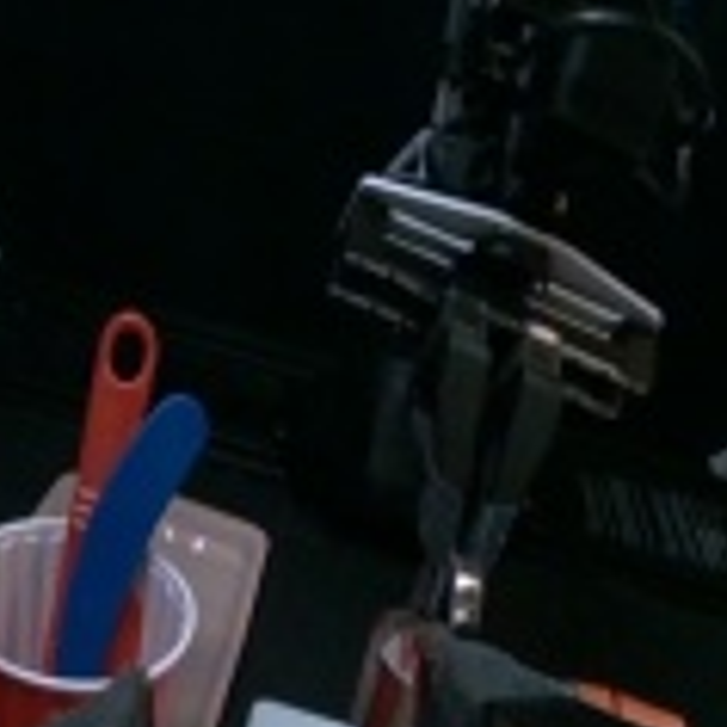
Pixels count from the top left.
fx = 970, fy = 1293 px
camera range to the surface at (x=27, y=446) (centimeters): 70.7
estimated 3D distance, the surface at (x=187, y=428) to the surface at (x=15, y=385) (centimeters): 40.4
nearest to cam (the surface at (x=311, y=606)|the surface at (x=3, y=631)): surface at (x=3, y=631)
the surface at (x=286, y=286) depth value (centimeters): 94.2
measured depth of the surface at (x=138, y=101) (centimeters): 91.3
